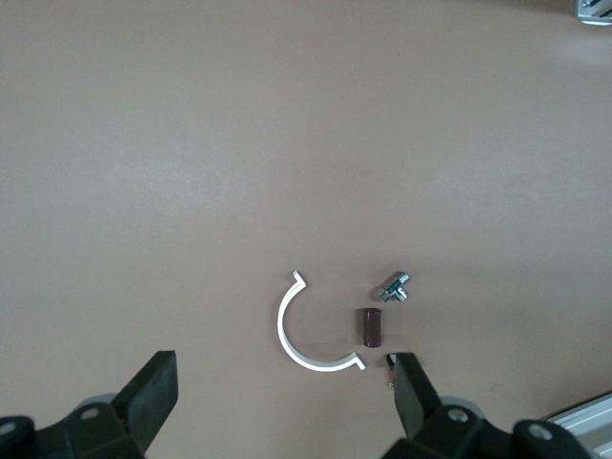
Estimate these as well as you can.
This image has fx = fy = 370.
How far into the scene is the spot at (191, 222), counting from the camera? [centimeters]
Estimated at 61.3 cm.
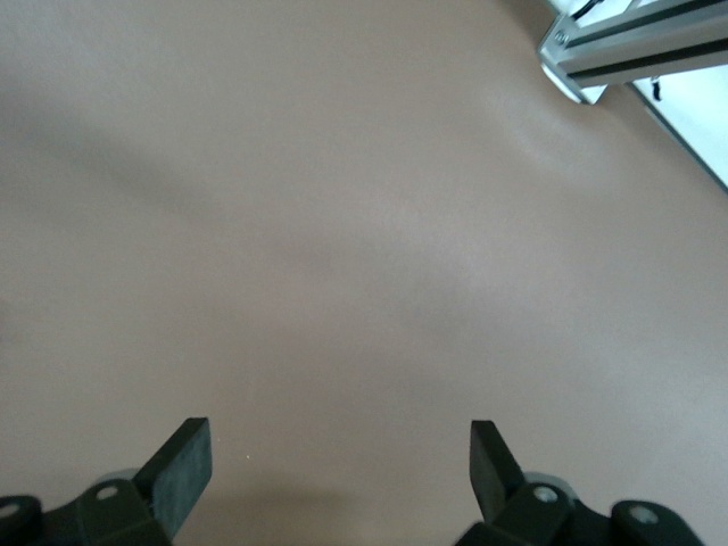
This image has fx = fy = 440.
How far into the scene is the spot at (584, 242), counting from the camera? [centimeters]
Estimated at 47.5 cm.
